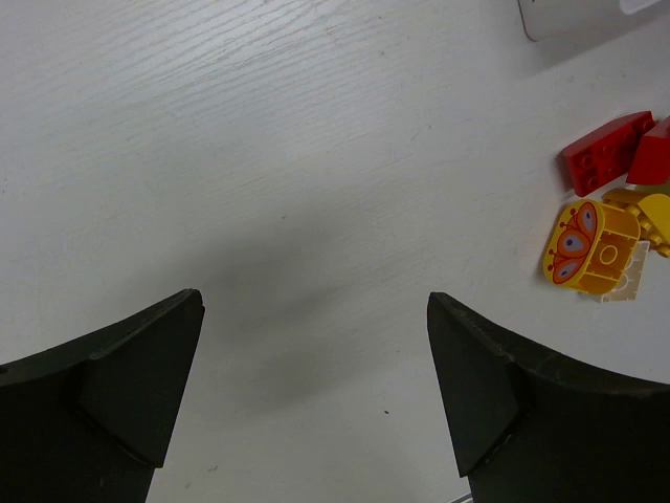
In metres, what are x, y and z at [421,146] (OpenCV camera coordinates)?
(0.062, -0.072, 0.270)

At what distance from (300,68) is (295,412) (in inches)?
9.39

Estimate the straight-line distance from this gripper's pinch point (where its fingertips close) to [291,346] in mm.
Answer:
153

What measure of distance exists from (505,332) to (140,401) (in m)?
0.094

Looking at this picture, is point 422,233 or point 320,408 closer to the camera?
point 422,233

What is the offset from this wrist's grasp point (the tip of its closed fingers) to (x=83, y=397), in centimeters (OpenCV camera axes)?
(-4.3, 1.1, -6.9)

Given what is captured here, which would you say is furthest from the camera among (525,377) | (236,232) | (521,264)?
(521,264)

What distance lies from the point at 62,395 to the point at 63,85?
215 millimetres

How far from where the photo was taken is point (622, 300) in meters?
0.306

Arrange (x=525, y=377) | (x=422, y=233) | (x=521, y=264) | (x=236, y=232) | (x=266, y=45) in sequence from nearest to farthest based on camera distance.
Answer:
(x=525, y=377)
(x=266, y=45)
(x=236, y=232)
(x=422, y=233)
(x=521, y=264)

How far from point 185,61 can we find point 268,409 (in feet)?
0.782

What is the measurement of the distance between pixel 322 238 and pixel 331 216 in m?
0.016

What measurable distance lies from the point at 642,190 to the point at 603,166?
48 millimetres

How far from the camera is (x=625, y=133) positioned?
0.880 ft

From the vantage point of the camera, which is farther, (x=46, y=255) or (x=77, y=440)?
(x=46, y=255)

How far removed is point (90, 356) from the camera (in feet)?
0.280

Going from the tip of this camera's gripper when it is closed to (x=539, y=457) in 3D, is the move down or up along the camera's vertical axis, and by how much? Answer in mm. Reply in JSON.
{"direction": "down", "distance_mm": 18}

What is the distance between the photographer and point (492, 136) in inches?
10.88

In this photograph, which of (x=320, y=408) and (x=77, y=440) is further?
(x=320, y=408)

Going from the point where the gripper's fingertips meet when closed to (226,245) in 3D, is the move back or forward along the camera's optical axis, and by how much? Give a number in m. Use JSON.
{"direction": "forward", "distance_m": 0.115}

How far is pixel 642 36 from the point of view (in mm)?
276

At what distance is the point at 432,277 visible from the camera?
29.7cm

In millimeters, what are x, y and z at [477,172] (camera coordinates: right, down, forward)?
(104, -57, 281)

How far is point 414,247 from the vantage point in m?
0.288

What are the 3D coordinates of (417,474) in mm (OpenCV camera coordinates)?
(77, 186, 348)

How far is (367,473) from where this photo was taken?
0.338m

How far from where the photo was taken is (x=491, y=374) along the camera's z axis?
0.090 metres
